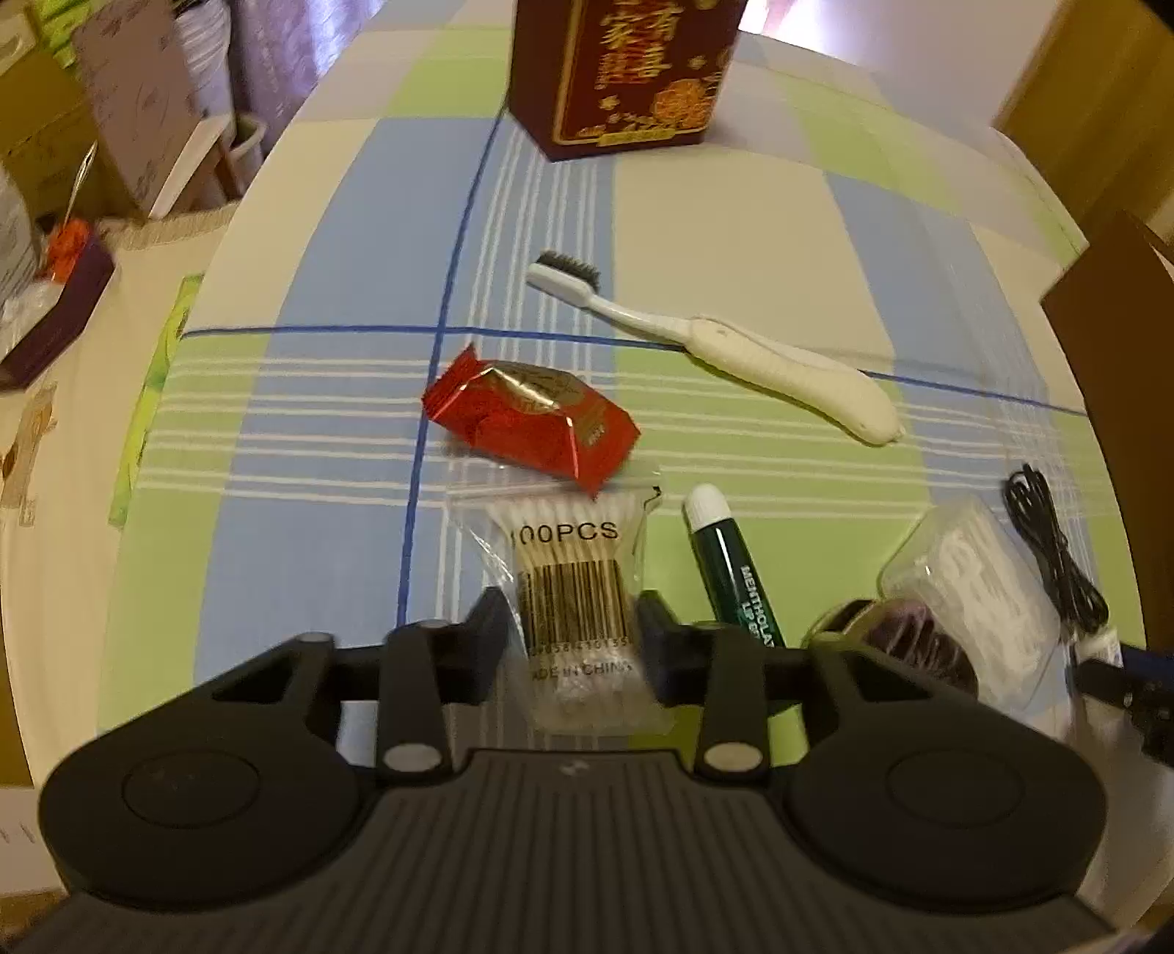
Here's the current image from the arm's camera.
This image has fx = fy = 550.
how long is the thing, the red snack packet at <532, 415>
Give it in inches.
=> around 2.8 inches
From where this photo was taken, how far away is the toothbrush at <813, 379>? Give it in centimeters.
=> Maybe 21.6 centimeters.
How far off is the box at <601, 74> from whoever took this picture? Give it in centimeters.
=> About 22.4 centimeters from the camera.
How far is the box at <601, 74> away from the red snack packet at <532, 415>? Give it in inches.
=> That's roughly 7.5 inches.
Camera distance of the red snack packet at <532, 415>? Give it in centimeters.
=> 17.2 centimeters, roughly.
